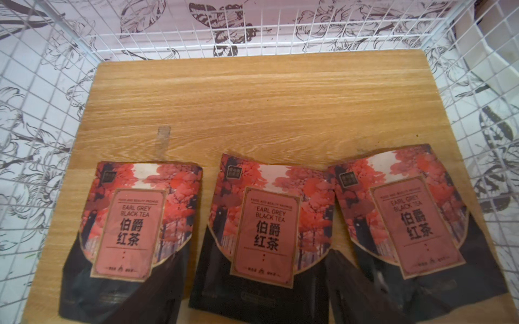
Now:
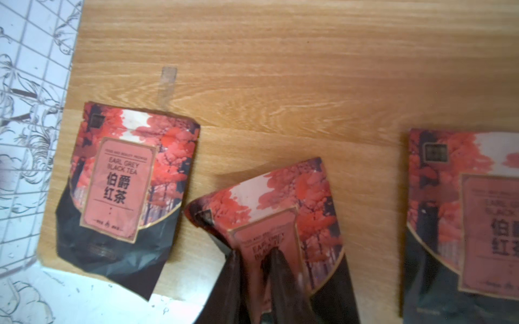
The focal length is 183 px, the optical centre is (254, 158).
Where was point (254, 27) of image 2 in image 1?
[228, 94]
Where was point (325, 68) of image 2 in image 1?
[282, 116]
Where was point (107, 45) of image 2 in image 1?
[110, 115]
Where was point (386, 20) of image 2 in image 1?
[316, 83]
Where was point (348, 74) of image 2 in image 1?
[299, 118]
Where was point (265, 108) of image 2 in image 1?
[243, 147]
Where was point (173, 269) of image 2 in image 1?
hidden
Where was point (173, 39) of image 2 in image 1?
[166, 107]
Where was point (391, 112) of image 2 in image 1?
[332, 140]
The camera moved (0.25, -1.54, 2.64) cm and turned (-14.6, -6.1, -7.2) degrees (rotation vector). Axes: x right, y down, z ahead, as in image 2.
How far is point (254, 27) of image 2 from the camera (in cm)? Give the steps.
Match in image 1: (228, 94)
Lens distortion: small, but non-square pixels can throw off triangulation
Depth ≈ 11.5 cm
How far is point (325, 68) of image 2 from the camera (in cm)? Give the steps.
Match in image 1: (282, 116)
Lens distortion: small, but non-square pixels can throw off triangulation
Depth ≈ 10.7 cm
